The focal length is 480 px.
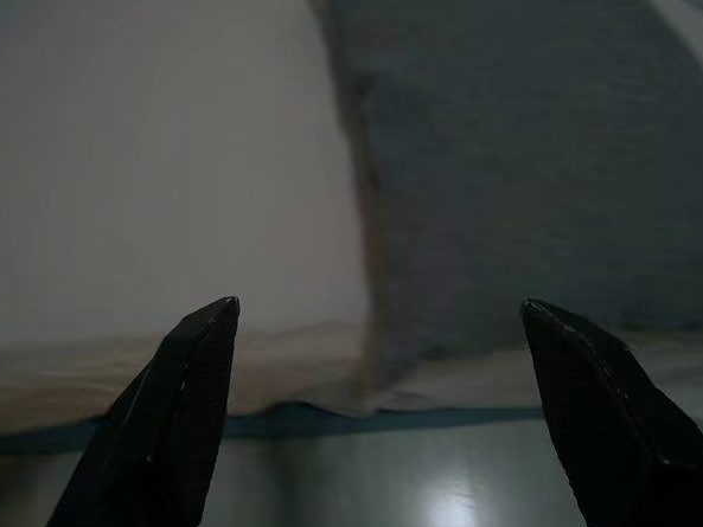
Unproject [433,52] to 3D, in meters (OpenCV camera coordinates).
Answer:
(0.048, -0.124, 0.279)

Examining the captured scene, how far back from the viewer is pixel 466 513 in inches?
24.97

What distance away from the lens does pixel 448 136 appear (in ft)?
0.85

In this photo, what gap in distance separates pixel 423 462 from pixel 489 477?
3.43 inches

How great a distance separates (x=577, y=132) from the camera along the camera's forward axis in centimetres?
24.7

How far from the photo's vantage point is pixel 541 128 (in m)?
0.25

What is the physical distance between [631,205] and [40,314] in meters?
0.37

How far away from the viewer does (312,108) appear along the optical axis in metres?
0.38

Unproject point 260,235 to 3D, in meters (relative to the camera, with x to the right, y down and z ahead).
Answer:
(-0.065, -0.020, 0.338)

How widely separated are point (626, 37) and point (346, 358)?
27.0 centimetres

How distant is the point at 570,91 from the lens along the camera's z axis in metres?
0.26

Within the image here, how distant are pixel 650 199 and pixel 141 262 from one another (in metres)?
0.31

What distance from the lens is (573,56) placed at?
27.1 centimetres

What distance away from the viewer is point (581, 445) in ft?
0.28

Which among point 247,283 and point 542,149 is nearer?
point 542,149

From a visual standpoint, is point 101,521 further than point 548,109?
No

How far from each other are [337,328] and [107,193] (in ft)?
0.69

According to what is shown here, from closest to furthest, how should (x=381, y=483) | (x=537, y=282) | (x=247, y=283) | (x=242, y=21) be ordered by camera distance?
1. (x=537, y=282)
2. (x=247, y=283)
3. (x=242, y=21)
4. (x=381, y=483)

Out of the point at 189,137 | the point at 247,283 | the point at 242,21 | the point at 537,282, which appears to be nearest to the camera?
the point at 537,282

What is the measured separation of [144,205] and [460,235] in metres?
0.24

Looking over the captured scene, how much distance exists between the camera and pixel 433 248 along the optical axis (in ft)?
0.81

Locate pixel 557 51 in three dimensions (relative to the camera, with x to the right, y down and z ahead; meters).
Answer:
(0.118, -0.121, 0.272)

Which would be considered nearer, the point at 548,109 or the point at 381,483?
the point at 548,109
